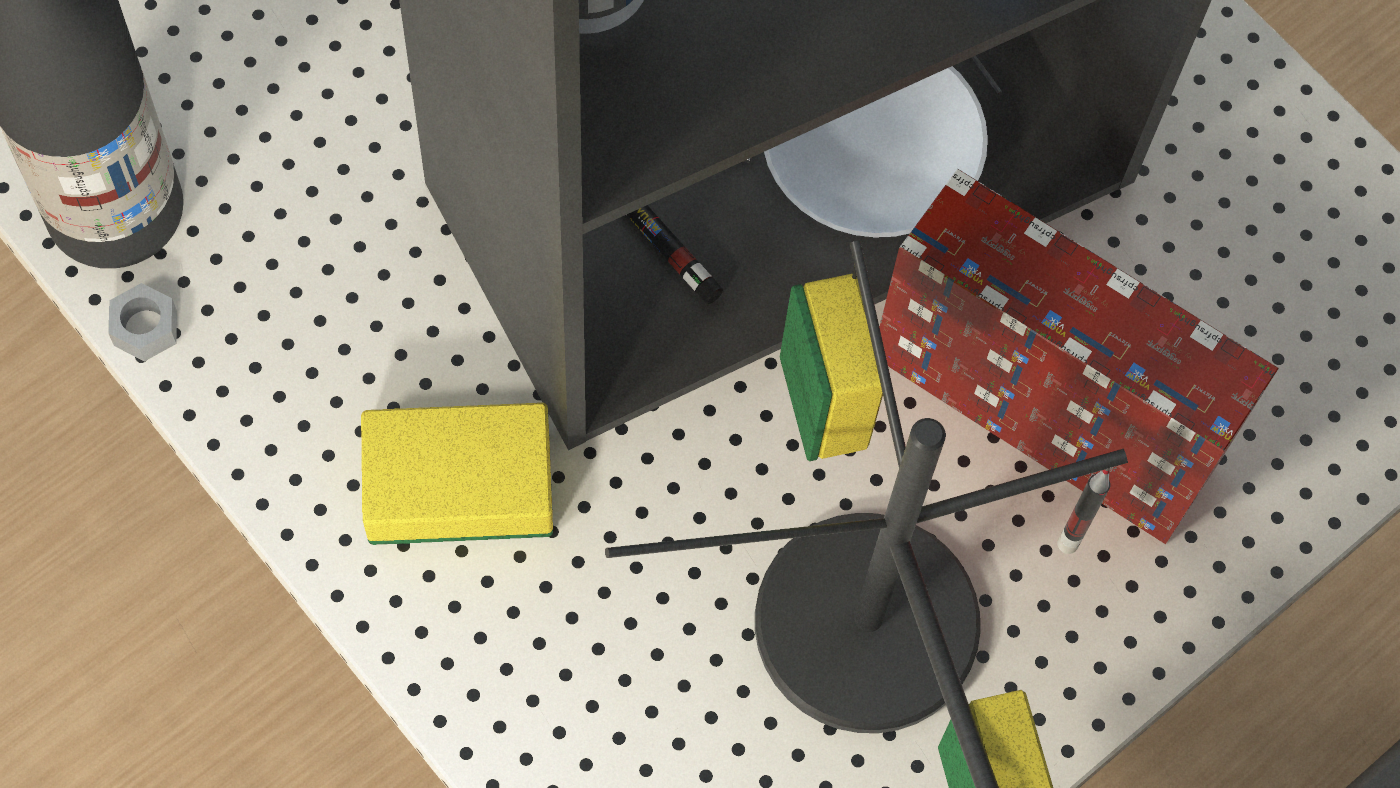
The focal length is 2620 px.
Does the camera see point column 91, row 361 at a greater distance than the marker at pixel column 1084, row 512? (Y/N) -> Y.
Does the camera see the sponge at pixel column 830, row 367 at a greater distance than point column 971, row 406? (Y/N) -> N.
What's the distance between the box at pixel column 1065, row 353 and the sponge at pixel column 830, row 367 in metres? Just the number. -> 0.18
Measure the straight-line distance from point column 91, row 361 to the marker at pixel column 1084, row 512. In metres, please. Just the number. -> 1.12
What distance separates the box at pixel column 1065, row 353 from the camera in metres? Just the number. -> 1.47
